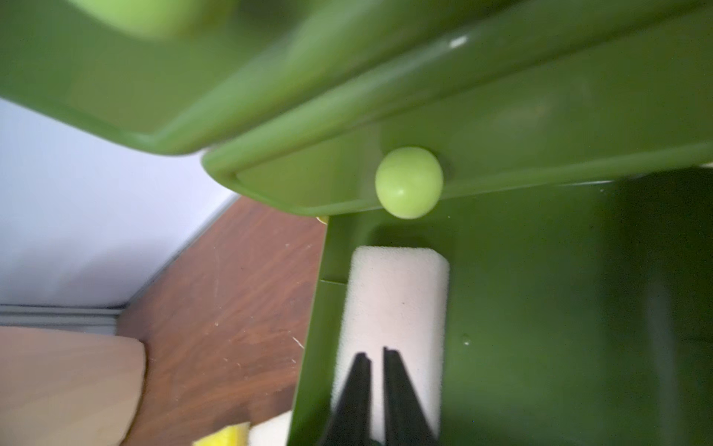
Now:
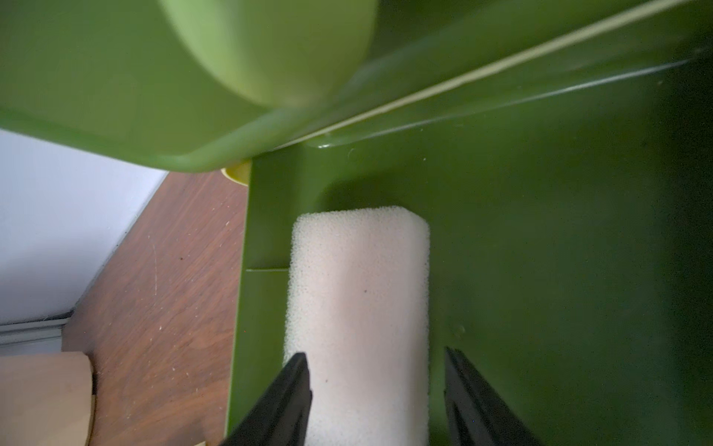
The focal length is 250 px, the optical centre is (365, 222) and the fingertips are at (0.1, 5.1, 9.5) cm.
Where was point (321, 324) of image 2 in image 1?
[369, 324]
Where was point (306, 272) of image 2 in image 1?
[360, 287]
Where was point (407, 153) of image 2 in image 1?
[436, 212]
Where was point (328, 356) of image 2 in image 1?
[373, 347]
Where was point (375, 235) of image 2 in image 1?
[412, 265]
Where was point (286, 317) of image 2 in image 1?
[342, 318]
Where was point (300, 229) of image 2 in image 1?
[358, 256]
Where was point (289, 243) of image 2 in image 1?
[348, 265]
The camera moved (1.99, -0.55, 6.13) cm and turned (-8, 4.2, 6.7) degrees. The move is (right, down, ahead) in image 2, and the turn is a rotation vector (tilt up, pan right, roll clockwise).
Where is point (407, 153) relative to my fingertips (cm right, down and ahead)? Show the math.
In image 1: (436, 212)
Lens distortion: small, but non-square pixels can throw off triangulation
Estimated depth: about 13.2 cm
Right of the camera: about 2.2 cm
Down from the camera: about -3.4 cm
Offset = (right, down, depth) - fingertips = (2.2, -3.4, 13.2) - (0.1, 5.1, 9.5) = (2.1, -8.5, 3.7) cm
Would closing now pinch that exact spot? no
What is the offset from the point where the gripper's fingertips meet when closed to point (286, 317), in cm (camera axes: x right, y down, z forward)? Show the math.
In image 1: (342, 318)
Lens distortion: small
Without the rotation = (342, 318) rotated by (8, -4.2, -6.7) degrees = (334, 283)
Parallax in x = 334 - 286 = 48 px
Pixels from centre = 334 - 365 = -31 px
Depth = (focal length * move right - pixels from centre * move ahead) / parallax = (250 * 1.99 - (-31) * 6.13) / 48 = (497.5 - (-190.03)) / 48 = 687.53 / 48 = 14.3 cm
Right of the camera: about -4.5 cm
Down from the camera: about 5.1 cm
Offset = (right, down, depth) - fingertips = (-4.5, 5.1, 14.3) - (0.1, 5.1, 9.5) = (-4.6, 0.0, 4.8) cm
Would closing now pinch that exact spot? no
